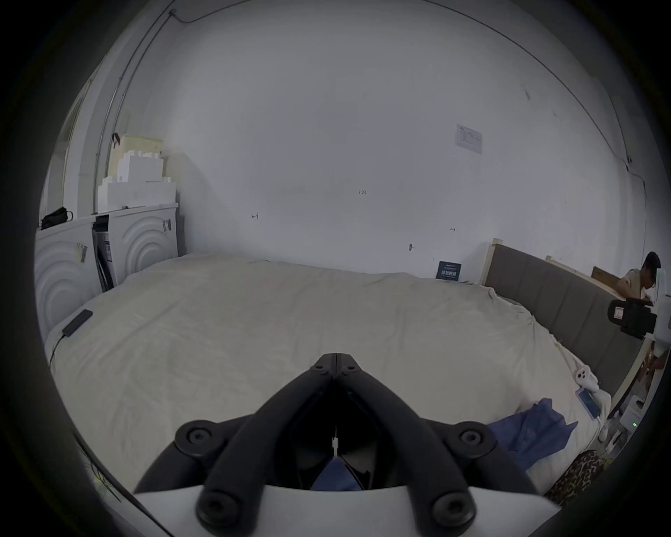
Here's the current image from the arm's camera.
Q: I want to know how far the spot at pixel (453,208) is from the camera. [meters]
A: 1.075 m, roughly.
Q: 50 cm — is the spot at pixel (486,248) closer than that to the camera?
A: nope
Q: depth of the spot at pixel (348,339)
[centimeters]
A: It's roughly 53.0 cm from the lens.
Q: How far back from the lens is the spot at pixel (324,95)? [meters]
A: Around 0.900 m.
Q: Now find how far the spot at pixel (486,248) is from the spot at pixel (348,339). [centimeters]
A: Roughly 123.8 cm.
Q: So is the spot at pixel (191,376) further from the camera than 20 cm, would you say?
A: yep
